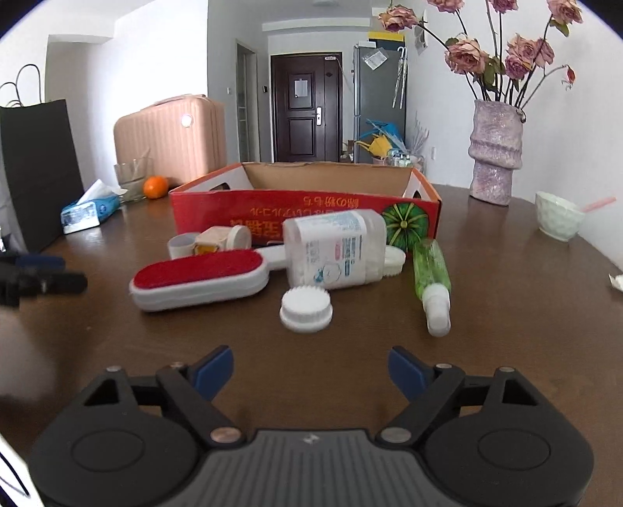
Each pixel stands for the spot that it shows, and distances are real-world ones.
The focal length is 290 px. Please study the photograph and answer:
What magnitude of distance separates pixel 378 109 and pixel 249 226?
2979 millimetres

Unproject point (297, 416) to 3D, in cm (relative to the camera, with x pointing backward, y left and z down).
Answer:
(-15.2, 0.9, 7.6)

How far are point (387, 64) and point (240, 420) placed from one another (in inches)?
129.49

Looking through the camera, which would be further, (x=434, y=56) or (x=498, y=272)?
(x=434, y=56)

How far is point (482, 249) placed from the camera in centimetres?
34.0

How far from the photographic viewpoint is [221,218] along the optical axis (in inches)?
13.03

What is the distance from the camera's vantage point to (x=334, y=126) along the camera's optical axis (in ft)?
13.94

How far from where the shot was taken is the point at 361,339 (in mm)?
205

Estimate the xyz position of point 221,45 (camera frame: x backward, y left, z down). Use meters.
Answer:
(-2.266, 1.002, -2.581)

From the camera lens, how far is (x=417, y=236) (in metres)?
0.30

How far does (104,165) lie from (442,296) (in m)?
3.98

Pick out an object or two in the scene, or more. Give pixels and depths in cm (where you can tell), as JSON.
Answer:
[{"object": "white cap", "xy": [305, 309], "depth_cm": 21.3}, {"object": "black bag", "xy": [34, 171]}, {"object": "green spray bottle", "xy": [432, 279], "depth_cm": 22.6}, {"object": "clear white bottle", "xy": [336, 249]}, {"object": "red cardboard box", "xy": [304, 211]}, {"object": "red-and-white lint brush", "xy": [203, 279], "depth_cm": 23.0}]

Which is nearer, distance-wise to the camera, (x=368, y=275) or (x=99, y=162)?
(x=368, y=275)

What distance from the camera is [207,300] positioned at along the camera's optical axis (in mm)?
235

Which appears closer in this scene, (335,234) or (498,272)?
(335,234)

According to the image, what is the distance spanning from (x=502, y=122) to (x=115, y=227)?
2.673ft

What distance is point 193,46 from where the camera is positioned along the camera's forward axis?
198.6 cm

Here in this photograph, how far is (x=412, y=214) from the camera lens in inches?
11.21
